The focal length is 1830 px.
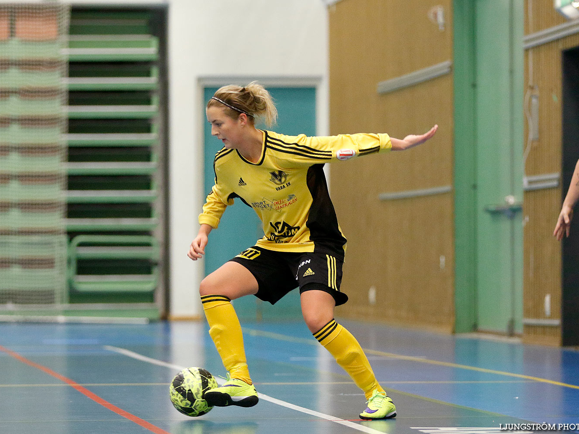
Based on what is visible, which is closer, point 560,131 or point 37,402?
point 37,402

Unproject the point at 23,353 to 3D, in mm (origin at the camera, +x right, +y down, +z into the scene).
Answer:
(-2358, 1212, 16221)

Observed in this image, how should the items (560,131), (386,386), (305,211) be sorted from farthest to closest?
(560,131)
(386,386)
(305,211)

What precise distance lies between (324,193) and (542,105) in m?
8.81

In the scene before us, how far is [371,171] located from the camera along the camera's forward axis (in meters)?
25.5

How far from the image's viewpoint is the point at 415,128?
74.3 feet

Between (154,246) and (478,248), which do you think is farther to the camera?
(154,246)

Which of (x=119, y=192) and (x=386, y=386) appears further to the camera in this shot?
(x=119, y=192)

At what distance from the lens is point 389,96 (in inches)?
949

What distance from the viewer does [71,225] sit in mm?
28619

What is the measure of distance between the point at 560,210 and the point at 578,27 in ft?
6.03

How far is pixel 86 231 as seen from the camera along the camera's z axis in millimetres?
29337

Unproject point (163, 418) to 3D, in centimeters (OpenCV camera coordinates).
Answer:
(-58, 93, 844)

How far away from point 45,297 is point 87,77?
3681 millimetres

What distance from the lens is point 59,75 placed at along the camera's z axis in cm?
2867

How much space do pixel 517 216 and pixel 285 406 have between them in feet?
34.3

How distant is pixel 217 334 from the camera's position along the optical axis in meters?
8.75

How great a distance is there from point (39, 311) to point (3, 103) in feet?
10.8

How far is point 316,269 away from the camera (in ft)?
28.1

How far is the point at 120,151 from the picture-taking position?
95.9ft

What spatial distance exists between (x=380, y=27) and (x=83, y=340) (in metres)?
7.19

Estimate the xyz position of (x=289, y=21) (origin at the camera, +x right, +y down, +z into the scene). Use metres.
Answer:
(0.00, -3.06, 28.61)

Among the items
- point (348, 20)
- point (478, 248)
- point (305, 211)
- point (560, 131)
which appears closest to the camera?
point (305, 211)
